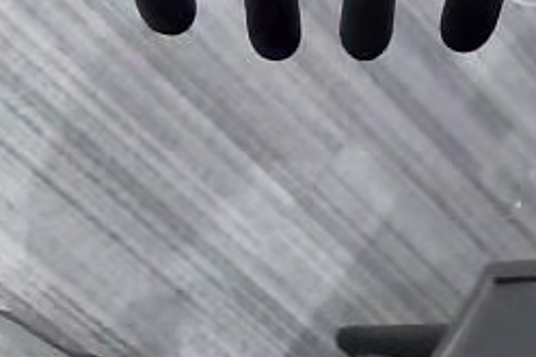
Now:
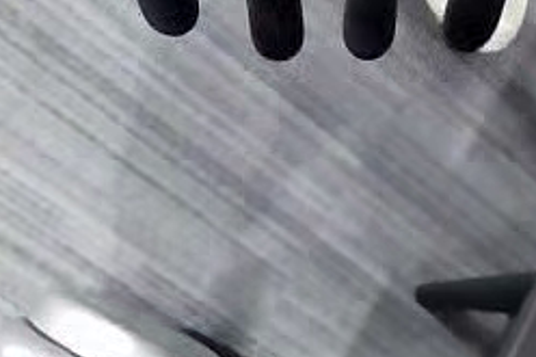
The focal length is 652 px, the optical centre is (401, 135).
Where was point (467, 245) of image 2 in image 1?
[392, 291]
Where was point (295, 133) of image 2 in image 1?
[227, 164]
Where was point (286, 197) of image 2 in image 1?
[212, 229]
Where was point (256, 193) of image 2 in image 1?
[181, 222]
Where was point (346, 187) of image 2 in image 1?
[274, 221]
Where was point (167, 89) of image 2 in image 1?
[97, 108]
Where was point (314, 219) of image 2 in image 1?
[237, 252]
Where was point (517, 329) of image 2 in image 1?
out of view
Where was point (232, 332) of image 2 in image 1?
out of view
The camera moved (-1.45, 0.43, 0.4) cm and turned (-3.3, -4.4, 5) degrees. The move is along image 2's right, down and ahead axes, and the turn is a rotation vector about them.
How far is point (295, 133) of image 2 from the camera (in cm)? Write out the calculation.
In image 1: (227, 164)
Lens distortion: small
Corrected for the turn = (227, 164) rotated by (3.3, 4.4, -5) degrees = (281, 139)
Shift in x = 281 − 295 = -14 px
Pixels from centre = 281 − 401 = -120 px
Depth = (focal length × move right − pixels from centre × move ahead) ÷ shift = (652 × (-1.45) − (-120) × 0.4) ÷ (-14) = (-945.4 − (-48)) ÷ (-14) = -897.4 ÷ (-14) = 64.1 cm
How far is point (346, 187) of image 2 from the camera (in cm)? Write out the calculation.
In image 1: (274, 221)
Lens distortion: small
Corrected for the turn = (274, 221) rotated by (3.3, 4.4, -5) degrees = (332, 191)
Shift in x = 332 − 346 = -14 px
Pixels from centre = 332 − 401 = -69 px
Depth = (focal length × move right − pixels from centre × move ahead) ÷ shift = (652 × (-1.45) − (-69) × 0.4) ÷ (-14) = (-945.4 − (-27.6)) ÷ (-14) = -917.8 ÷ (-14) = 65.6 cm
